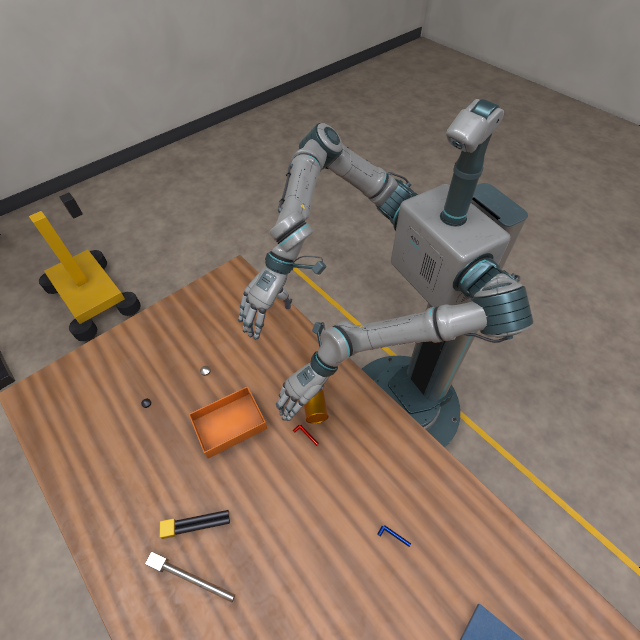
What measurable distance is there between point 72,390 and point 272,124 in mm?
3039

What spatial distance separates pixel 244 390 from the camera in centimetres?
119.6

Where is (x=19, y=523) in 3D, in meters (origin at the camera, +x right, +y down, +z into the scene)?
(-1.264, 0.856, 1.821)

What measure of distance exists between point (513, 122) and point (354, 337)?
354.6 cm

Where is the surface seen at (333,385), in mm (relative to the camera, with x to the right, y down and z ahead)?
(39, 188, 1242)

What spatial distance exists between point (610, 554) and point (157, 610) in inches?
68.54

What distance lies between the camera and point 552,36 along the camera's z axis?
146.01 inches

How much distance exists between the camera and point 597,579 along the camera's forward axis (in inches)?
66.28

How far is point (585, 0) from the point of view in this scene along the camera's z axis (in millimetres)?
3403

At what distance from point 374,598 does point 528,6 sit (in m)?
4.632

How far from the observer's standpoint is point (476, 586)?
0.949 meters

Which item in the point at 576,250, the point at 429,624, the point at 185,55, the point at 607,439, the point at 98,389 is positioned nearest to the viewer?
the point at 429,624

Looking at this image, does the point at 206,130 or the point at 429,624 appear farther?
the point at 206,130

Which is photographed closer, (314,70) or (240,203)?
(240,203)

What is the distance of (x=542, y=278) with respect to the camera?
2.600m

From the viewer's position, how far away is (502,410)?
2102 millimetres

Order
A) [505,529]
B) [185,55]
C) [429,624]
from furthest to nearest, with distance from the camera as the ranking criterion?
1. [185,55]
2. [505,529]
3. [429,624]

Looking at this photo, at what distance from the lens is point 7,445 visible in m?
2.021

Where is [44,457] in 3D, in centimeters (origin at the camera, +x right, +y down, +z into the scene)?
(-71.6, 35.8, 112.6)

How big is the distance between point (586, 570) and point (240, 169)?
3.109m

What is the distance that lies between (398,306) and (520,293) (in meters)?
1.725

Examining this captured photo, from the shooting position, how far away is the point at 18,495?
188.8cm
